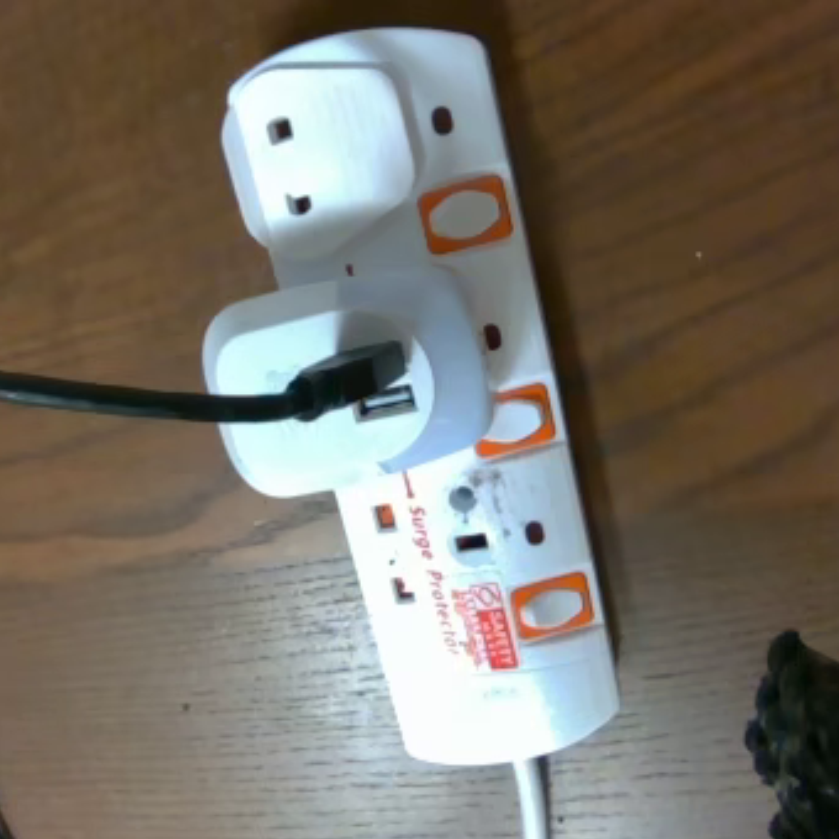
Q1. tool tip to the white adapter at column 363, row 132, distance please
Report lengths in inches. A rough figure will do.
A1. 6 inches

